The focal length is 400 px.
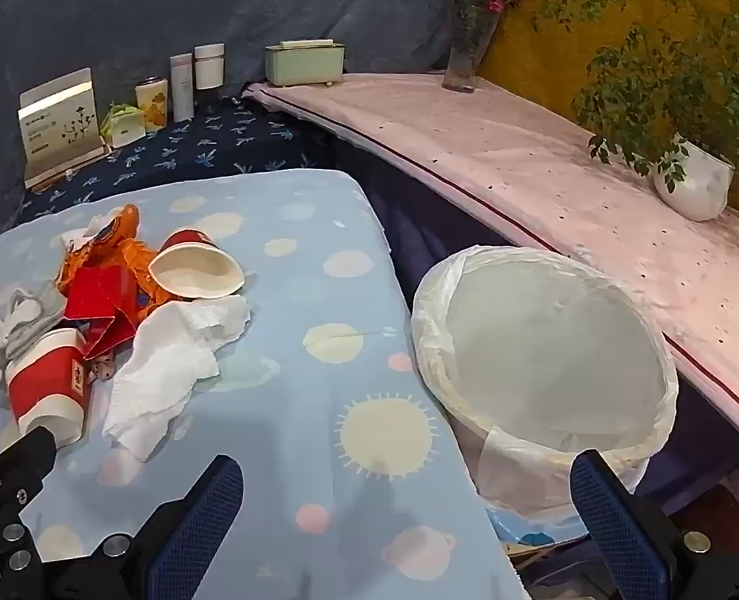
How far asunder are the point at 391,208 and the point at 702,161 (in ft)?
2.133

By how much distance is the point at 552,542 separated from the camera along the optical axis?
26.1 cm

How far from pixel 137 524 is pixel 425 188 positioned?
1.722 ft

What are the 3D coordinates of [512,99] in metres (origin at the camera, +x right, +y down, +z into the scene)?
(0.420, -0.630, 1.079)

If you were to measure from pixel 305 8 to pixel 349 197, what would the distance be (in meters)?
0.815

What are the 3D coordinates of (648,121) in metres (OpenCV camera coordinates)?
(0.479, -0.338, 0.543)

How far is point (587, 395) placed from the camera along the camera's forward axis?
41.6 centimetres

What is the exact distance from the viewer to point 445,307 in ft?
1.173

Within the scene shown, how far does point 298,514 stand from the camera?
216mm

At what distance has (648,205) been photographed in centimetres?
56.7

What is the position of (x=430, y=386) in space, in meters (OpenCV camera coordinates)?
(0.044, 0.061, 0.281)

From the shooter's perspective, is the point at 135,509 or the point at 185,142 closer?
the point at 135,509

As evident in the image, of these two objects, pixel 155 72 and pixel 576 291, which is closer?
pixel 576 291

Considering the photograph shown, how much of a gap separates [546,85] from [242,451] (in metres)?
1.229

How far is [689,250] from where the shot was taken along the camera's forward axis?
18.28 inches

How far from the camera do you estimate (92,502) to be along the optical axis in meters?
0.201

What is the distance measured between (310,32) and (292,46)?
0.640 feet

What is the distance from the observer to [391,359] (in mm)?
312

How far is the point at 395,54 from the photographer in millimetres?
1141

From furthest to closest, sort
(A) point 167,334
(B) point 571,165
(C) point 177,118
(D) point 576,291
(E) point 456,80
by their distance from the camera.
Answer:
(E) point 456,80
(C) point 177,118
(B) point 571,165
(D) point 576,291
(A) point 167,334

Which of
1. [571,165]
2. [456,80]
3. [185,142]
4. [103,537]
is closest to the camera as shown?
[103,537]

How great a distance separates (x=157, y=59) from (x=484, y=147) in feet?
2.835

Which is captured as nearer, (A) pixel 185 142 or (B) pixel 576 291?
(B) pixel 576 291
